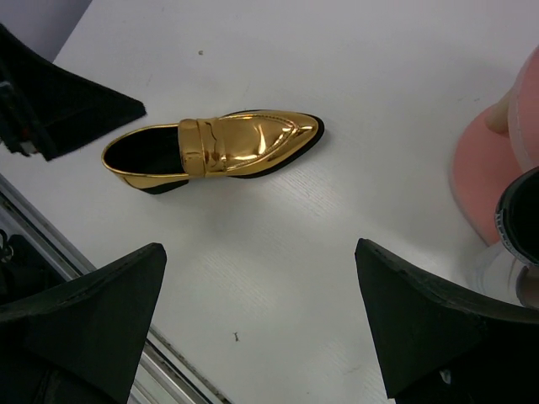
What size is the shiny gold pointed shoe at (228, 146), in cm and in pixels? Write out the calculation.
Real size ≈ 27.5 cm
Opposite edges: (107, 167), (323, 131)
Apparent size = √((323 − 107)² + (167 − 131)²) = 219 px
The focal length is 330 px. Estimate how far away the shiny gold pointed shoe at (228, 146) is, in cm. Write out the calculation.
Depth = focal length × real size ÷ apparent size = 330 × 27.5 ÷ 219 = 41.4 cm
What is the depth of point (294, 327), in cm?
43.3
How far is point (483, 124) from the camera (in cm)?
37.9
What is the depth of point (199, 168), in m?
0.408
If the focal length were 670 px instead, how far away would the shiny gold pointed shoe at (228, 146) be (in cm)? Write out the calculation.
Depth = focal length × real size ÷ apparent size = 670 × 27.5 ÷ 219 = 84.1 cm
